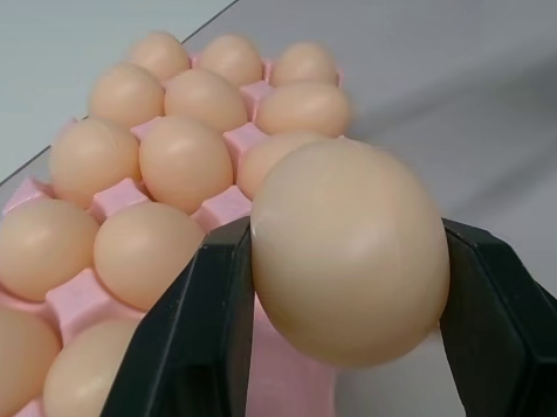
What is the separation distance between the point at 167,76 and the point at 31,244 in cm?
13.4

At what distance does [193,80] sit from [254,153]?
6.1cm

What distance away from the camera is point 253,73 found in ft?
0.841

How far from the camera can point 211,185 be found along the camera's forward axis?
190mm

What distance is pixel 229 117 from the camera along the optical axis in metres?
0.222

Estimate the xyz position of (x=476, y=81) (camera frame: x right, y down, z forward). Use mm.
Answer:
(138, -89, 313)

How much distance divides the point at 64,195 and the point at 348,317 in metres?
0.146

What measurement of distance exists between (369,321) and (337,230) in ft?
0.055

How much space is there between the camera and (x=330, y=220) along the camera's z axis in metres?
0.082

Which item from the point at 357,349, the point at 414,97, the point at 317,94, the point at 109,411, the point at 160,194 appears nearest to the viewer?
the point at 109,411

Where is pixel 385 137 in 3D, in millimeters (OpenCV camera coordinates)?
(63, -42, 269)

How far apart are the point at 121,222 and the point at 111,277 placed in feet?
0.061

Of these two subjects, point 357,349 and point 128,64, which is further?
point 128,64

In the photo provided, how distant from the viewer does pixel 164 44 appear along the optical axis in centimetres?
26.3

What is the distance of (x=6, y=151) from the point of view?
0.269m

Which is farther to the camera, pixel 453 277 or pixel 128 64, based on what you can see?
pixel 128 64

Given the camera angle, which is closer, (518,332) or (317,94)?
(518,332)

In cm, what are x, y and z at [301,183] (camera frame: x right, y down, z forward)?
(0.4, -0.5, 8.9)

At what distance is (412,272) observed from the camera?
3.13 inches

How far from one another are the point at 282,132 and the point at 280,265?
0.136 metres

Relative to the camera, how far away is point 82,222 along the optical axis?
16.5 cm

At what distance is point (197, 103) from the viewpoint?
0.218m

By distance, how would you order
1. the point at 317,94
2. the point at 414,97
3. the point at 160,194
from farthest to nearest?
the point at 414,97 > the point at 317,94 > the point at 160,194
